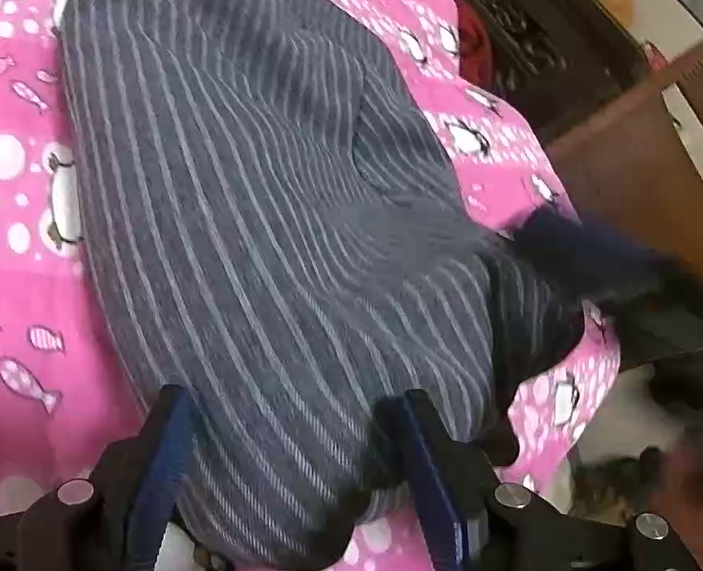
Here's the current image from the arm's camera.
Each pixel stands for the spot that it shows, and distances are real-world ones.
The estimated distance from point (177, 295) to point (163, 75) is 10.0 centimeters.
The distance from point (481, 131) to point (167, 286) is 45.2 centimeters.
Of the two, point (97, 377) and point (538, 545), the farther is point (97, 377).
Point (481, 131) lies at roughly 51.7 centimeters from the camera.
